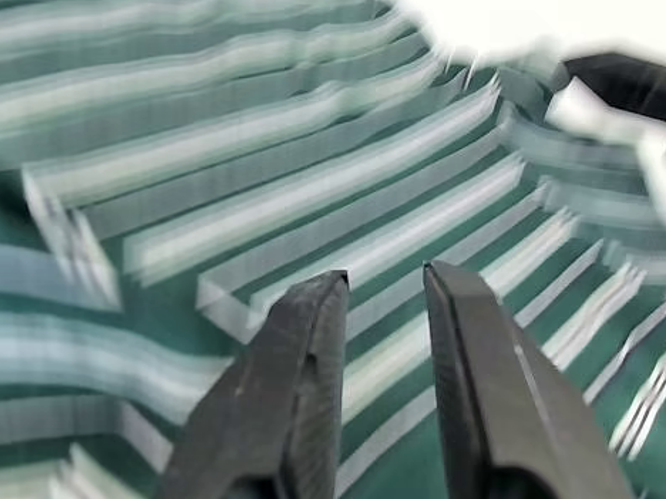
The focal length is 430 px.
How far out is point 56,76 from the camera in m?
0.189

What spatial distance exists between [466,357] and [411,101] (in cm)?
21.5

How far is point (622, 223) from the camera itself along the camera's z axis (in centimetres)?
24.9

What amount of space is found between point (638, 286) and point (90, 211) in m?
0.262

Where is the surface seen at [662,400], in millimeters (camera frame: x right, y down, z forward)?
(147, 68, 188)

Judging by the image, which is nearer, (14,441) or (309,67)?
(14,441)

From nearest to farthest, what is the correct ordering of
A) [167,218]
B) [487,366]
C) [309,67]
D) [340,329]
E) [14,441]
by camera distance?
[487,366] < [340,329] < [14,441] < [167,218] < [309,67]

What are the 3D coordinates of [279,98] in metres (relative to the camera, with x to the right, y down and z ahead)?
(-0.027, -0.076, 0.221)

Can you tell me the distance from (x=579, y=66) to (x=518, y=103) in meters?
0.051

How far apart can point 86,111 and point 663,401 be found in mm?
279

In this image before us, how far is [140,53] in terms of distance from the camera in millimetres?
208

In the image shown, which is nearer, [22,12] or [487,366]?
[487,366]

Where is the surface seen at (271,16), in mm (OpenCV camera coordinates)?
(-35, -134, 252)

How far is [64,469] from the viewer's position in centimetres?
12.4

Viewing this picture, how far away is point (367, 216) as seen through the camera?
0.658 ft

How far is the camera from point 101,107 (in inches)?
7.32

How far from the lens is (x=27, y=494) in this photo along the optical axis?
120 millimetres

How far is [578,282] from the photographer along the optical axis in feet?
0.710

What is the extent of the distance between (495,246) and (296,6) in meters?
0.185

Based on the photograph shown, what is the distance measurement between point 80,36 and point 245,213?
11.8cm

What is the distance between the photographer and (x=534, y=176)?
0.822 feet

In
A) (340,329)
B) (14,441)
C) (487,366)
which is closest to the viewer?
(487,366)

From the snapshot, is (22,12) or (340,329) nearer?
(340,329)
